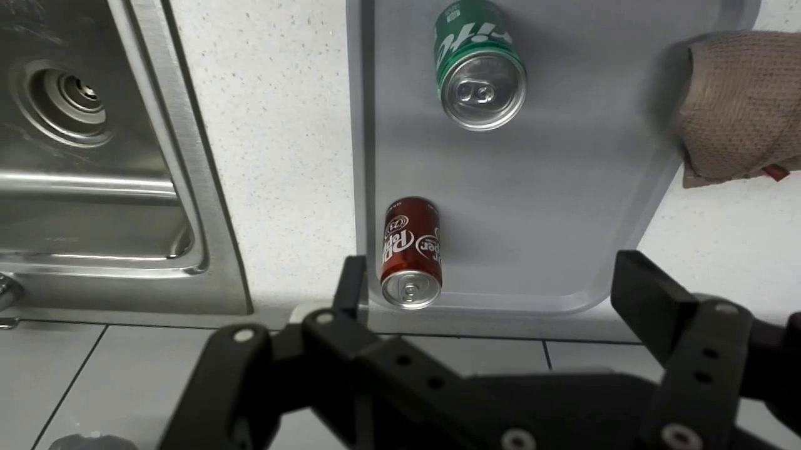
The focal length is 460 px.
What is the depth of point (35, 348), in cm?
60.5
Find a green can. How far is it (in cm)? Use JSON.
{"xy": [479, 69], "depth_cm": 27.7}
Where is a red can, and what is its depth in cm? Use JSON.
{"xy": [411, 243], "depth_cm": 41.8}
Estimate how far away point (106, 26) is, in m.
0.492
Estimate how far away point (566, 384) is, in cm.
9.2
